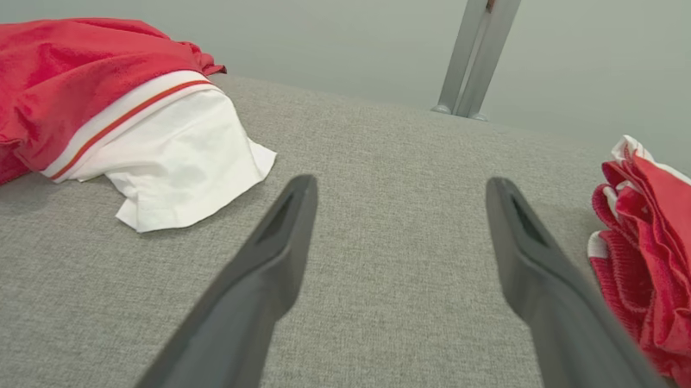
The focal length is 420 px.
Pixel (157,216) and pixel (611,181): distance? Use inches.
It's about 11 inches.

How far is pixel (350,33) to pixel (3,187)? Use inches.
Close to 21 inches.

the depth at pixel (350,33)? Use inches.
Depth: 27 inches.

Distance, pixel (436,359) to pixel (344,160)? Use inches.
Roughly 6 inches.

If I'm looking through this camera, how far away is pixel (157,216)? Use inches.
The camera is 9 inches from pixel (157,216).

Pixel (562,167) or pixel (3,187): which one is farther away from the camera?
Pixel (562,167) lies farther out.

